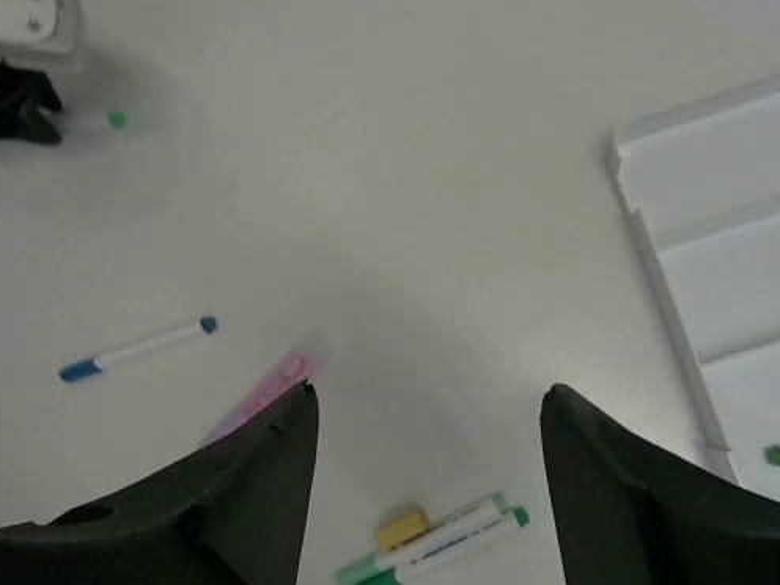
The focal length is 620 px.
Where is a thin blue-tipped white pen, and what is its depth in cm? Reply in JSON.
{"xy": [99, 364], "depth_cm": 45.1}
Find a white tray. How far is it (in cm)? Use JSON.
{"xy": [777, 194], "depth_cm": 40.2}
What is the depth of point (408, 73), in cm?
45.7
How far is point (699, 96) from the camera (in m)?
0.42
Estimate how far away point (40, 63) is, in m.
0.37
